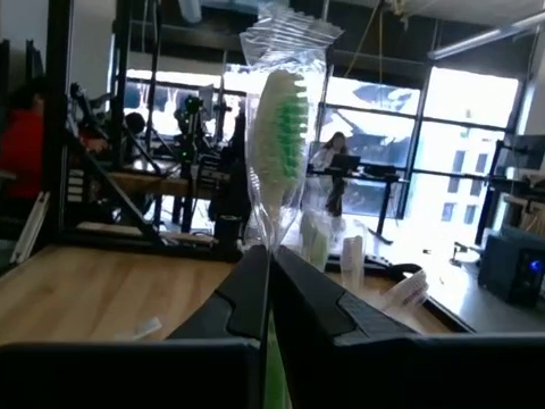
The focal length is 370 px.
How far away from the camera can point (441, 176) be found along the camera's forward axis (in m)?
4.918

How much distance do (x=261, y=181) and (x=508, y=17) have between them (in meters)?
5.402

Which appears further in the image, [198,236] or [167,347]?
[198,236]

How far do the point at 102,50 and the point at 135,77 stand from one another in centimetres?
38.2

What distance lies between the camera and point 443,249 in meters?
4.072

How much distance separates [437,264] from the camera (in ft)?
12.272

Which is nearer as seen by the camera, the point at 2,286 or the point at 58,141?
the point at 2,286

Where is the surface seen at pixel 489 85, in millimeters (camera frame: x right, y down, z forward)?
(2719, -1492, 4844)

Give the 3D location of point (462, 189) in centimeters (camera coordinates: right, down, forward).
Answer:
(242.4, -19.8, 494.2)

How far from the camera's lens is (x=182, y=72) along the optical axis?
425.7 cm

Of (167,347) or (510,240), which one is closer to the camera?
(167,347)

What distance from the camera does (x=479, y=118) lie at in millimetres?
4912

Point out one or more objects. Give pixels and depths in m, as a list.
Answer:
- standing person [332, 150]: 4.313 m

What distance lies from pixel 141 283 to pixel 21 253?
0.228 m

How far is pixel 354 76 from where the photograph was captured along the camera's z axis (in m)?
4.630

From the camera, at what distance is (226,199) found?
73.2cm

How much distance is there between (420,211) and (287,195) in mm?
5222

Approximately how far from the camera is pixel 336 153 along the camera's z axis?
417.7 centimetres
